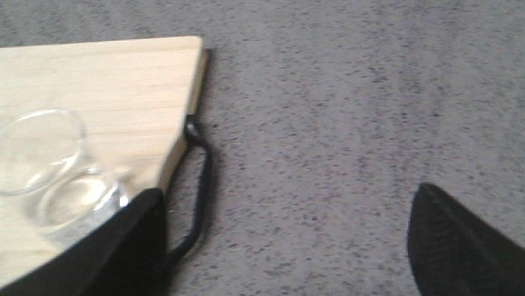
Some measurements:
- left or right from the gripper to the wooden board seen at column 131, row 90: left
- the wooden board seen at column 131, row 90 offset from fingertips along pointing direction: 0.194 metres
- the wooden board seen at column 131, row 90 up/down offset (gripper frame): down by 0.034 metres
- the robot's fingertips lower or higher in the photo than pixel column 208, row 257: higher
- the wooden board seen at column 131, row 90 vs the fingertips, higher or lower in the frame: higher
